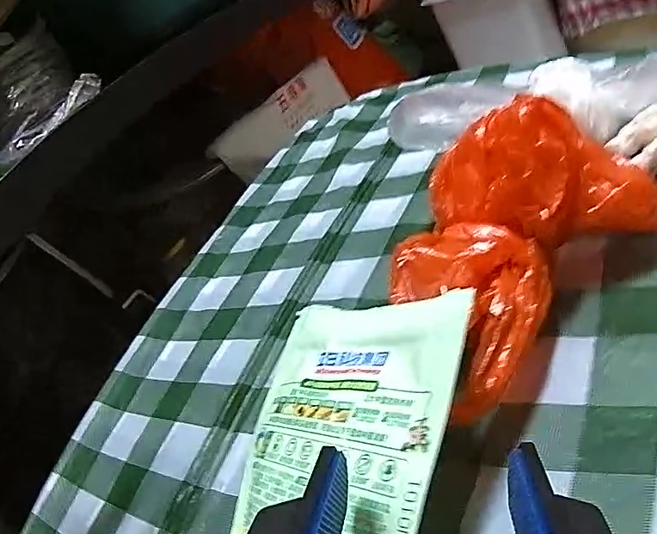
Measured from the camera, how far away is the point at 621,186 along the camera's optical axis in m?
0.181

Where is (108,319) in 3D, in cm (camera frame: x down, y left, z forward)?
(4.9, 23.9, 53.4)

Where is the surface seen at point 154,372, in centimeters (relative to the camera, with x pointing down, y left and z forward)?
(6.5, 11.5, 32.8)

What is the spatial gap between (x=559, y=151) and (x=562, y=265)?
2.37 inches

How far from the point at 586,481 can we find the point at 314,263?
0.682 feet

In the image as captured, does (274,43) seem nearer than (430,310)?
No

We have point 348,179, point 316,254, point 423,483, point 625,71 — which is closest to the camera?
point 423,483

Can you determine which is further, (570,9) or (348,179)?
(570,9)

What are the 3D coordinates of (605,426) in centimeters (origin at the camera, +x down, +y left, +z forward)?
(5.2, -9.1, 15.2)

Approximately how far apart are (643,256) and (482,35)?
2.456 ft

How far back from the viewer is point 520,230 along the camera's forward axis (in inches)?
7.37

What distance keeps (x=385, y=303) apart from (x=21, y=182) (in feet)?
0.875

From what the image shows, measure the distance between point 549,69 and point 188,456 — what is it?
27.2 cm

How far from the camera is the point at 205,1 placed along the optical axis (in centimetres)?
51.0

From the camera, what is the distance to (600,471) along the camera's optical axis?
14.1 centimetres

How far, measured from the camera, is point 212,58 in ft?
1.541

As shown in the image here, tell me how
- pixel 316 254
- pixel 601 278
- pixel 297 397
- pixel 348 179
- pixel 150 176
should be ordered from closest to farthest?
pixel 297 397 → pixel 601 278 → pixel 316 254 → pixel 348 179 → pixel 150 176

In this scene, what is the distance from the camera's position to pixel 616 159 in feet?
0.619

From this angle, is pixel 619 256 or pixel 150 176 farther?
pixel 150 176

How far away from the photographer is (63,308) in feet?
1.601

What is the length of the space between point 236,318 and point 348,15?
0.641 metres

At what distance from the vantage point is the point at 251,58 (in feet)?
2.179

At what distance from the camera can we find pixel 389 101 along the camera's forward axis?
0.490 meters
